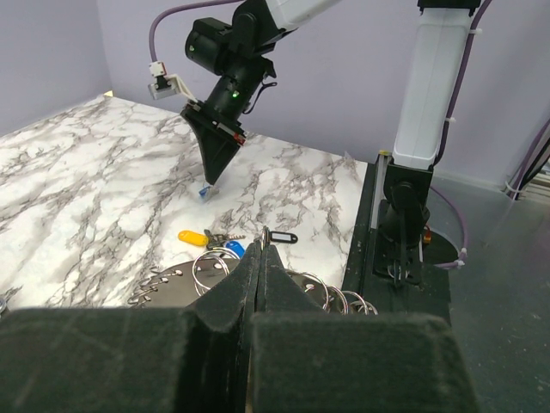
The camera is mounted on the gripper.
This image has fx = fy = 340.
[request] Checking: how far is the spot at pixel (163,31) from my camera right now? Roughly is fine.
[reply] Around 79 cm.
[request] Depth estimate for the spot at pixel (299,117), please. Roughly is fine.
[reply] 81 cm from the camera.
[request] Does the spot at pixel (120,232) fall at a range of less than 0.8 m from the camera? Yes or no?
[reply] Yes.
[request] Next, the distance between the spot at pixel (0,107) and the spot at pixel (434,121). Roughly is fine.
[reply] Straight line: 78 cm.
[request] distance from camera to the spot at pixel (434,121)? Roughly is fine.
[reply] I'd estimate 43 cm.
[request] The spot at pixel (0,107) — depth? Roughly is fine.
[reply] 65 cm, roughly.
